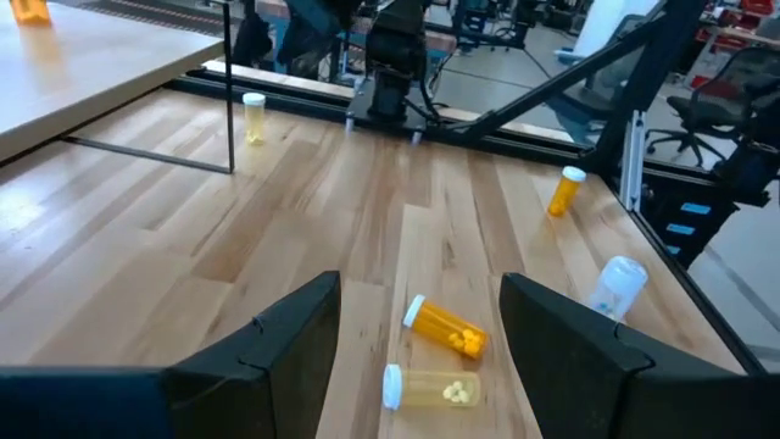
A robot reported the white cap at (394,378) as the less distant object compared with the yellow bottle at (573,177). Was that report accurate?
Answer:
yes
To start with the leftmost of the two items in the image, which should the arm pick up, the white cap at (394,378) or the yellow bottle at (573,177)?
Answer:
the white cap
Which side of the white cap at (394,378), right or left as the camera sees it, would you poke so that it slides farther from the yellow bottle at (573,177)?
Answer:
right
